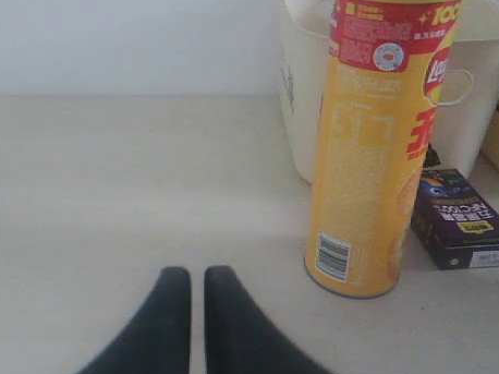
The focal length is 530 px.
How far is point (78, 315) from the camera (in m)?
0.362
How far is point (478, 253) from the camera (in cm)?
37.2
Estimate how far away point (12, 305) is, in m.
0.371
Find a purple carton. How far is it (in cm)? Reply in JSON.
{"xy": [464, 234], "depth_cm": 36.9}
